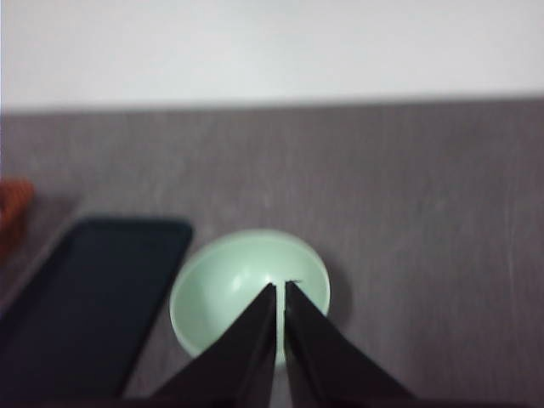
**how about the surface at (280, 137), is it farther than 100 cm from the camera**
no

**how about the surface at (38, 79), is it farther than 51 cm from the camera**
yes

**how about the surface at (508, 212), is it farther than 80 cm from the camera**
no

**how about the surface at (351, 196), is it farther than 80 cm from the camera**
no

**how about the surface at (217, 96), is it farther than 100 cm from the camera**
no

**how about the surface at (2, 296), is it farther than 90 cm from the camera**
no

